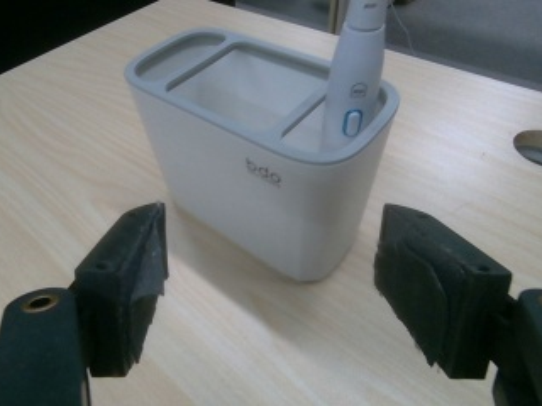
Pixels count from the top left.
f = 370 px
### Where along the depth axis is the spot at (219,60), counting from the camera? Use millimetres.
Estimated at 229 millimetres.

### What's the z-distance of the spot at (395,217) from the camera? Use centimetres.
About 9.4 centimetres from the camera.

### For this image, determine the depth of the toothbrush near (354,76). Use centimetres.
About 16.4 centimetres from the camera.

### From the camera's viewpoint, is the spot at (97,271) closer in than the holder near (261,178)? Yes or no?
yes

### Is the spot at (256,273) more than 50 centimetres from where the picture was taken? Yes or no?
no

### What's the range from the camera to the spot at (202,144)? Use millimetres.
It's roughly 196 millimetres from the lens.

